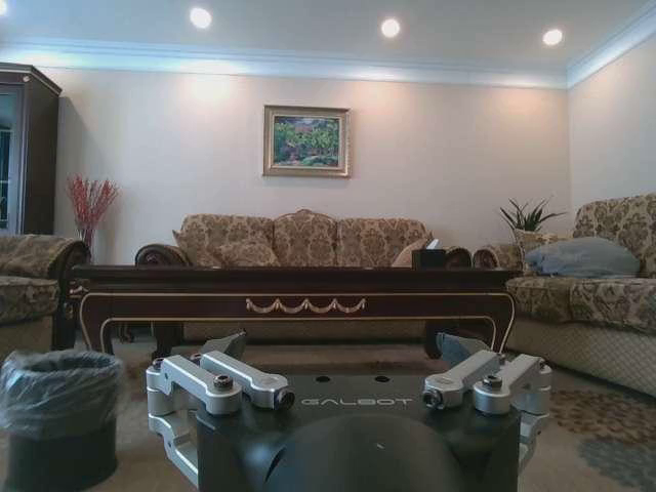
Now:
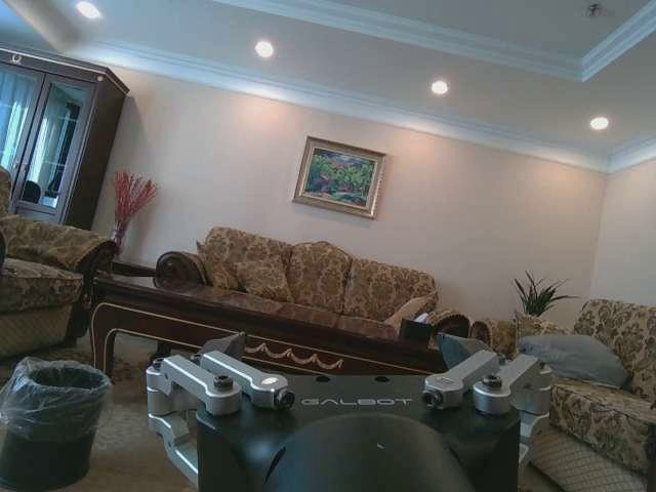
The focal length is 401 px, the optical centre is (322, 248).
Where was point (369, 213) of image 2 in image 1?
[344, 172]
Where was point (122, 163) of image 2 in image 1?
[72, 170]
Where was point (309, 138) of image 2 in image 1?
[266, 107]
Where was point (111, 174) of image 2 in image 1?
[62, 183]
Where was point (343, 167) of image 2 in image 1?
[308, 130]
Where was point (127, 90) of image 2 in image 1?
[59, 90]
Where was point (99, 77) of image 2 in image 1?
[25, 77]
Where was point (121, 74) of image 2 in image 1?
[49, 72]
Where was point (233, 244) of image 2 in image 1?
[211, 229]
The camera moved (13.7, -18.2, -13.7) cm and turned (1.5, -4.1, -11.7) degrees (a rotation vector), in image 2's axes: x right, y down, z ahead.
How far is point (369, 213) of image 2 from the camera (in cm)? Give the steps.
Match in image 1: (344, 172)
Lens distortion: small
Without the rotation = (344, 172) rotated by (-1.5, 4.1, 11.7) degrees = (387, 191)
Shift in y = 191 − 213 = -22 px
Pixels from centre = 191 − 248 = -57 px
Depth = (focal length × move down − pixels from centre × move ahead) ÷ shift = (401 × (-18.2) − (-57) × (-13.7)) ÷ (-22) = (-7298.2 − 780.9) ÷ (-22) = -8079.1 ÷ (-22) = 367.2 cm
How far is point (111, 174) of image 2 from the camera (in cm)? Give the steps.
Match in image 1: (62, 183)
Lens distortion: small
Without the rotation = (62, 183) rotated by (-1.5, 4.1, 11.7) degrees = (118, 150)
Shift in y = 150 − 174 = -24 px
Pixels from centre = 150 − 248 = -98 px
Depth = (focal length × move down − pixels from centre × move ahead) ÷ shift = (401 × (-18.2) − (-98) × (-13.7)) ÷ (-24) = (-7298.2 − 1342.6) ÷ (-24) = -8640.8 ÷ (-24) = 360.0 cm
